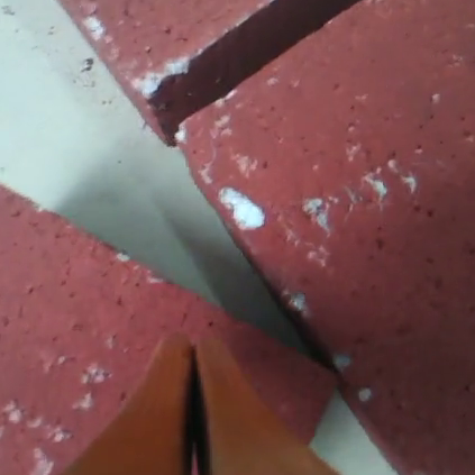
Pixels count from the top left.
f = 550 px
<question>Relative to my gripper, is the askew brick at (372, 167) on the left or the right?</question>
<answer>Right</answer>
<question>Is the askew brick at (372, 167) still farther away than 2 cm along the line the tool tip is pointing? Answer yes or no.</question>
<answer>Yes</answer>
